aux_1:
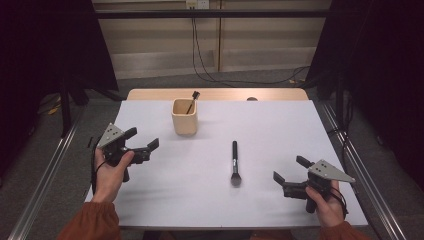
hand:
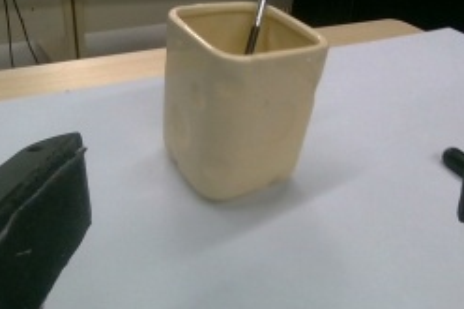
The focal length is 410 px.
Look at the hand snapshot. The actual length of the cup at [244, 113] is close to 13.4 centimetres.
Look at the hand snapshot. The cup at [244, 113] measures 9.5 centimetres across.
